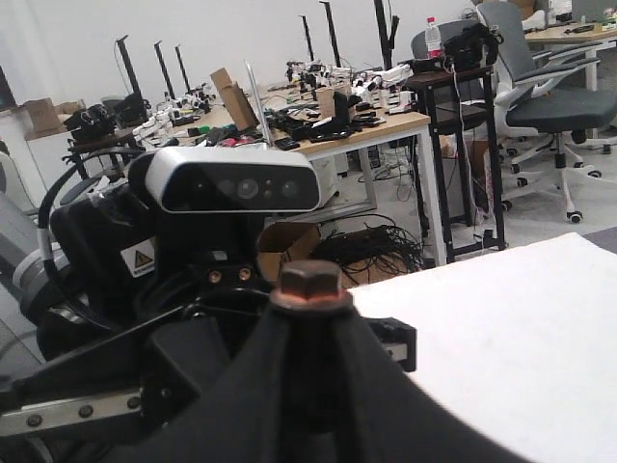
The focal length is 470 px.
Prompt: I'd like to know how much farther the spot at pixel (447, 113) is than the spot at pixel (173, 426) from where the camera is. Tell me briefly.
Response: It's 6.5 feet deeper.

Prompt: Quick one: depth of the spot at pixel (403, 345)? Tell me briefly.
Response: The spot at pixel (403, 345) sits about 0.7 feet away.

Prompt: Estimate depth: the spot at pixel (467, 391). Tell me briefly.
Response: About 1.6 feet from the camera.

Prompt: What depth would a depth sensor at the camera report for the spot at pixel (509, 32)? Tell me briefly.
Response: Maybe 7.7 feet.

Prompt: How far back from the lens is the spot at pixel (403, 108)? Tell me briefly.
Response: Estimated at 6.3 feet.

Prompt: Estimate the distance from the camera to the spot at pixel (582, 42). Tell me briefly.
Response: About 9.4 feet.

Prompt: If you measured straight from the spot at pixel (582, 42) to the spot at pixel (173, 426) with a ruler, what would you get? Tell me briefly.
Response: Just about 11.2 feet.

